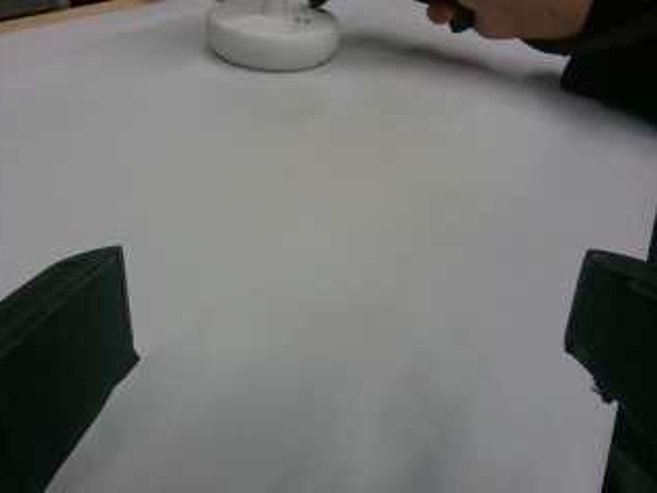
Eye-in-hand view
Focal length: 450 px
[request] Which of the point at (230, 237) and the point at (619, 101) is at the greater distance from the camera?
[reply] the point at (619, 101)
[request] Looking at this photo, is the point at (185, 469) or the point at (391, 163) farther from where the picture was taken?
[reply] the point at (391, 163)
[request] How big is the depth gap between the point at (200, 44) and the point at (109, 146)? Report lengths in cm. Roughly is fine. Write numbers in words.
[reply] fourteen centimetres
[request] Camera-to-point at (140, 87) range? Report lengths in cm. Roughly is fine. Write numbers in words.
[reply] thirty-three centimetres
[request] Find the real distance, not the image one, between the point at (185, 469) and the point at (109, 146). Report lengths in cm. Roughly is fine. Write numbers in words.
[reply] twenty centimetres
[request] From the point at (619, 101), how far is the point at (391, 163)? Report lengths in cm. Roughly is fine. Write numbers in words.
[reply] twenty-four centimetres
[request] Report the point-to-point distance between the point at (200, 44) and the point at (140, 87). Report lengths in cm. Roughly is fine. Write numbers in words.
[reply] ten centimetres
